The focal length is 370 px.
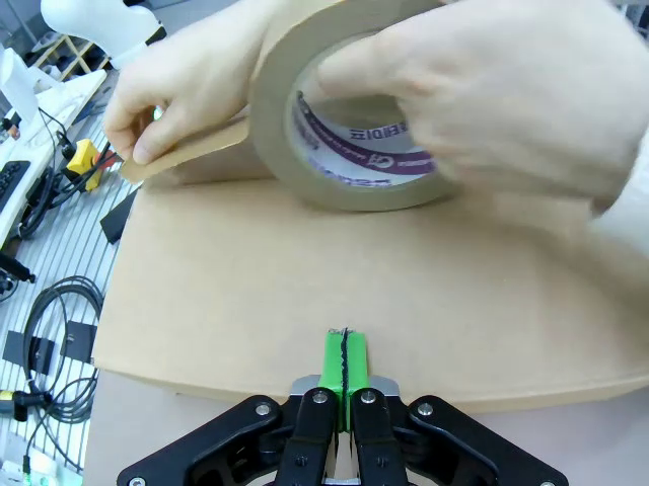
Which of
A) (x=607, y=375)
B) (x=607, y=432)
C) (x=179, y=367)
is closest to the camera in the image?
(x=607, y=375)

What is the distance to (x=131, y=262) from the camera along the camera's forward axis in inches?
8.07

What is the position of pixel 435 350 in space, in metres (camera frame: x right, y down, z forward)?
(0.047, 0.042, 0.148)

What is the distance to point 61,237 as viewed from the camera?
597 millimetres

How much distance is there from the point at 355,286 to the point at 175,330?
0.316 ft

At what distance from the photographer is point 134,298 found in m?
0.194

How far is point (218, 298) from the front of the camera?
0.180 m

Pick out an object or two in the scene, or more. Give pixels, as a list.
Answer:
- tape roll (305, 152)

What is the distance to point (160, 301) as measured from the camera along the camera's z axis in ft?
0.624

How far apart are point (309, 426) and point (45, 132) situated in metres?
1.003

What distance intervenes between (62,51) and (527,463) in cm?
332.3

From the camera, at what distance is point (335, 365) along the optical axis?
12.3 cm

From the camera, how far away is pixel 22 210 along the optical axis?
24.67 inches

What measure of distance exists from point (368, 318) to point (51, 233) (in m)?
0.741

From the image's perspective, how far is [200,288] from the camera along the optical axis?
186 mm

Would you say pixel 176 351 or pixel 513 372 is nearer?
pixel 513 372

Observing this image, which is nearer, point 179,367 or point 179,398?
point 179,367

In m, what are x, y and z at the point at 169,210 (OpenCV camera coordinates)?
(-0.100, -0.027, 0.221)
